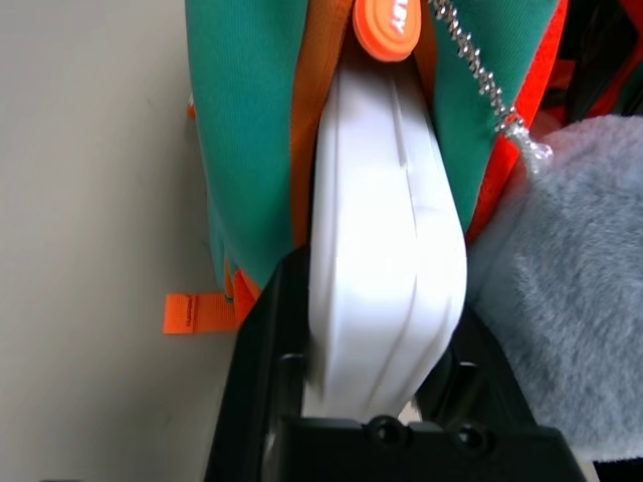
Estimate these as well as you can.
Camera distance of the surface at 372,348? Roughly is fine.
79 millimetres
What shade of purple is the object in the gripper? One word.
White
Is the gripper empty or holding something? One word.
Holding
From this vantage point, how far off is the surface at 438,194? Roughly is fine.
86 millimetres
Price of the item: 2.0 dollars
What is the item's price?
2.0 dollars
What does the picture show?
A black gripper holds a smooth white rounded object against a green and orange fabric item, with something grey and fluffy on the right.
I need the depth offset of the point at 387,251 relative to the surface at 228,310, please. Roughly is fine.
-179 millimetres
